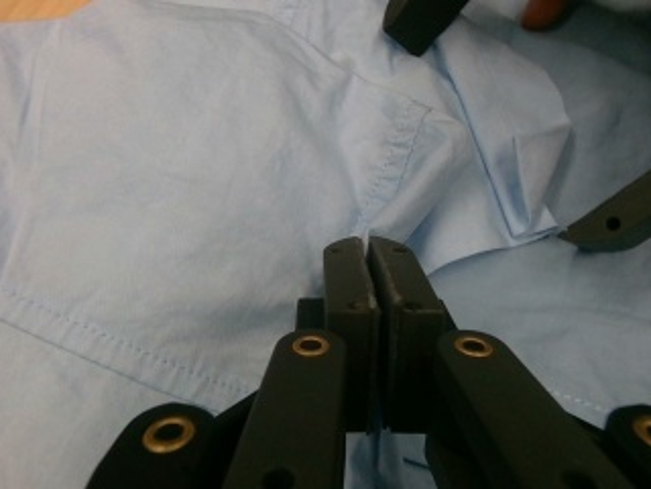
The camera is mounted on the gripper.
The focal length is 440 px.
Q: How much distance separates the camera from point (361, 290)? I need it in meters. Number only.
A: 0.08
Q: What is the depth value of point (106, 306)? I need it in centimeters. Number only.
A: 10
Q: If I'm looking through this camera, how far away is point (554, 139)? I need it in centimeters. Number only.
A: 12
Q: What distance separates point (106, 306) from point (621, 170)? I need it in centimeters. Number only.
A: 16
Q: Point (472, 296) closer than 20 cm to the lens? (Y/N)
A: Y
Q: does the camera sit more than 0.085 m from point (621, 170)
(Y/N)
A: Y
